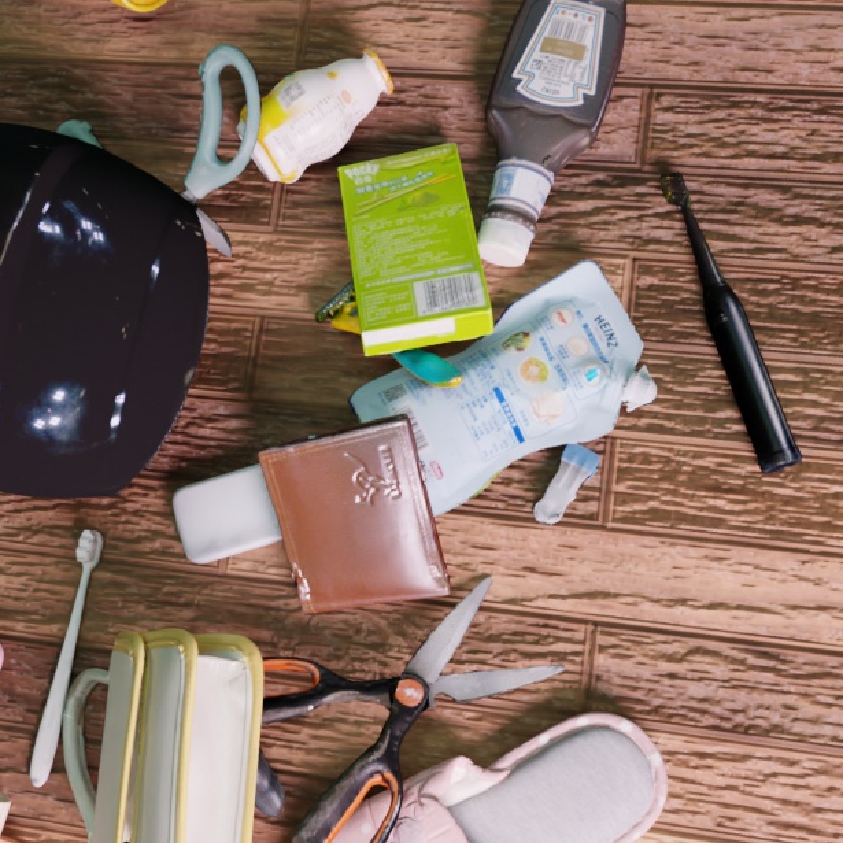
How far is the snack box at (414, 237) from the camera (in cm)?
84.2
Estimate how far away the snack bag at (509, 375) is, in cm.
83.4
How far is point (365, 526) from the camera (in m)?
0.801
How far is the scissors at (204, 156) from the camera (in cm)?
88.7
